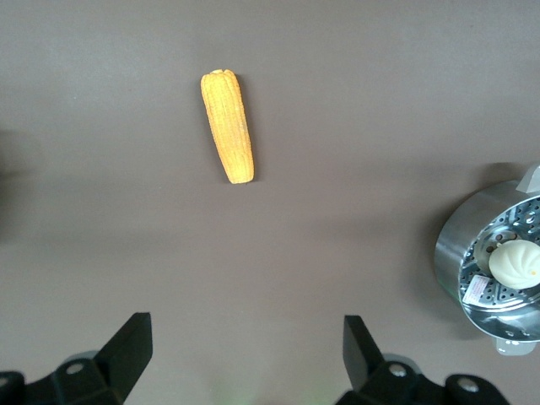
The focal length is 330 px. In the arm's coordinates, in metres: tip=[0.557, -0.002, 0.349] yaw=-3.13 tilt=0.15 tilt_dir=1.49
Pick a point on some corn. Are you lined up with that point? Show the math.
Corn: at (220, 88)
Spot straight below the gripper: (265, 181)
Error right in the picture ≈ -0.055 m
Error up in the picture ≈ 0.134 m
Picture right, in the arm's axes = (cos(yaw), sin(yaw)) = (cos(-3.13), sin(-3.13)) = (-1.000, -0.012)
Picture up, in the arm's axes = (-sin(yaw), cos(yaw)) = (0.012, -1.000)
Move = error right × picture right + error up × picture up = -0.055 × (-1.000, -0.012) + 0.134 × (0.012, -1.000) = (0.057, -0.133) m
Target = tip + move = (0.557, -0.002) + (0.057, -0.133) = (0.614, -0.135) m
Length of the move = √(0.057² + (-0.133)²) = 0.145 m
Lined up (within 0.02 m)? 0.145 ≥ 0.02, so no
